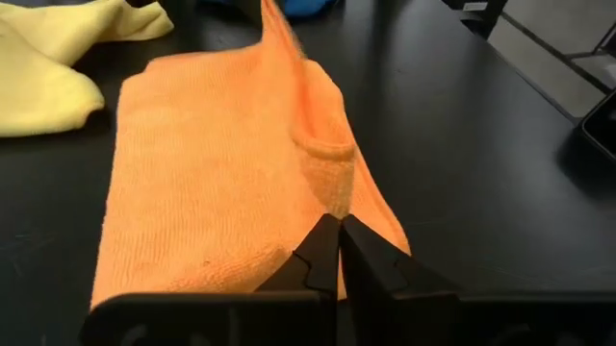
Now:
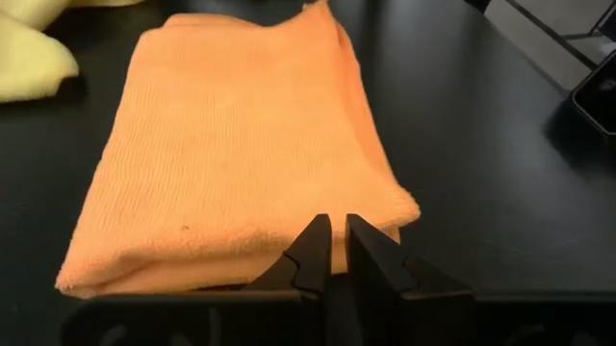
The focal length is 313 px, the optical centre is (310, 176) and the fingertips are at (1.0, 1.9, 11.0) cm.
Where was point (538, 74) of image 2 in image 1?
[546, 101]
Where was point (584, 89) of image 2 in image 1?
[593, 118]
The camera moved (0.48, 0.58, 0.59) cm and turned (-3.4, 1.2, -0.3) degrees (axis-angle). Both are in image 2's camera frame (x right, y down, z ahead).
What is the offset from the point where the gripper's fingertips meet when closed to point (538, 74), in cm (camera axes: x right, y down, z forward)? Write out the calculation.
Match in image 1: (546, 101)
Lens distortion: small
With the camera's turn undone = (546, 101) rotated by (3.4, -1.2, 0.3) degrees = (540, 84)
Disparity in y = 84 - 74 = 10 px
Pixels from centre = 84 - 176 = -92 px
Depth = (focal length · move down - pixels from centre · move ahead) / disparity = (313 · 0.58 - (-92) · 0.59) / 10 = (181.54 - (-54.28)) / 10 = 235.82 / 10 = 23.6 cm
Right of the camera ≈ 17.4 cm
Down from the camera ≈ -7.8 cm
Offset = (right, down, depth) - fingertips = (17.4, -7.8, 23.6) - (1.0, 1.9, 11.0) = (16.4, -9.7, 12.6) cm
Is that point where the fingertips would close? no
